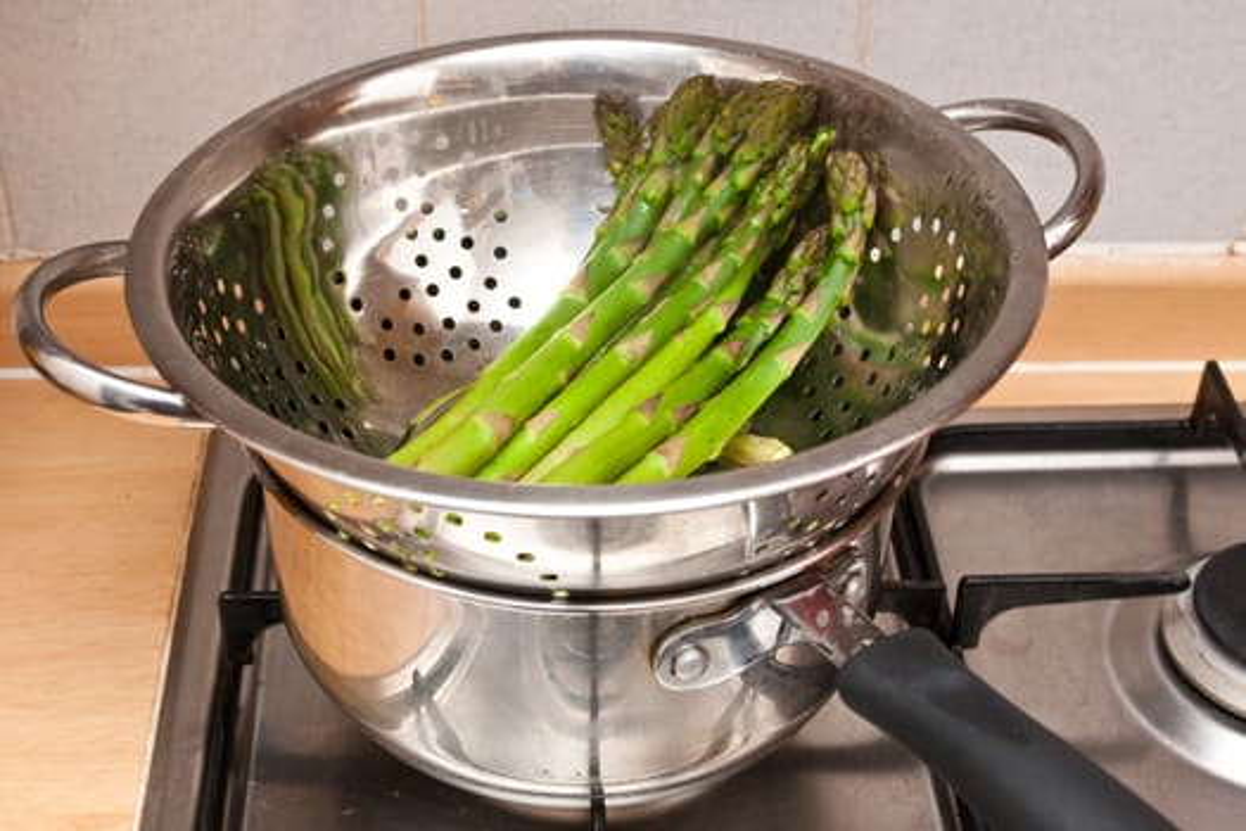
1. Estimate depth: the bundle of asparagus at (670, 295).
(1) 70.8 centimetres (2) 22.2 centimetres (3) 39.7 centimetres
(1) 70.8 centimetres
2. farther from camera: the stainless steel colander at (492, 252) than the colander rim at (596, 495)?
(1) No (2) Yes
(2) Yes
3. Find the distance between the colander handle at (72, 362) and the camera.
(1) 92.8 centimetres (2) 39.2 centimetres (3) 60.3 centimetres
(3) 60.3 centimetres
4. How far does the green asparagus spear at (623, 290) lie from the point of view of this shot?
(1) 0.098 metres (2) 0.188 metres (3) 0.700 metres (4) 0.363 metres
(3) 0.700 metres
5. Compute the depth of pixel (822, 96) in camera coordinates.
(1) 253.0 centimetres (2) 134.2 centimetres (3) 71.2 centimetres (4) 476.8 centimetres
(3) 71.2 centimetres
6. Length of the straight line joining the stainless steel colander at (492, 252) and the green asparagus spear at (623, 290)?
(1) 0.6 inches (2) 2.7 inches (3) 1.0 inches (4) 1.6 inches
(2) 2.7 inches
